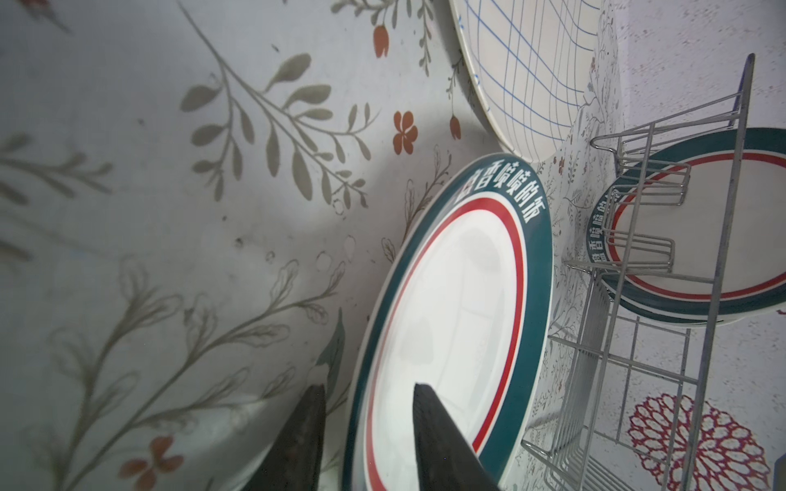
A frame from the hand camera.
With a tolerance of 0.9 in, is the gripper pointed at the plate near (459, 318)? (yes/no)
No.
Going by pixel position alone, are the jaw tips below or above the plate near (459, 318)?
Below.
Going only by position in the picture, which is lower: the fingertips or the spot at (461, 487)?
The spot at (461, 487).
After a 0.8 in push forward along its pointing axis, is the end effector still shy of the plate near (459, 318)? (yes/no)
Yes.
